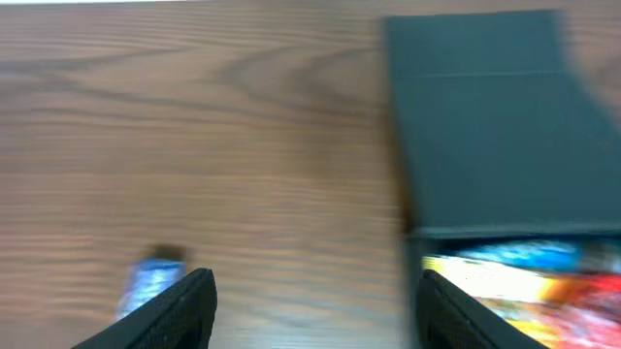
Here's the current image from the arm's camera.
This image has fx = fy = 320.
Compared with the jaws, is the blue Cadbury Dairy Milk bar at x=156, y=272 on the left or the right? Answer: Left, no doubt.
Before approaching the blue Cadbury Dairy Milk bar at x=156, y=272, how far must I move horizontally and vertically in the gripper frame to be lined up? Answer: Go 13.8cm to the left and 12.8cm down.
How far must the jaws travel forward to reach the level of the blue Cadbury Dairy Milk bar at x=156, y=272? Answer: Roughly 13.9cm ahead of the tips.
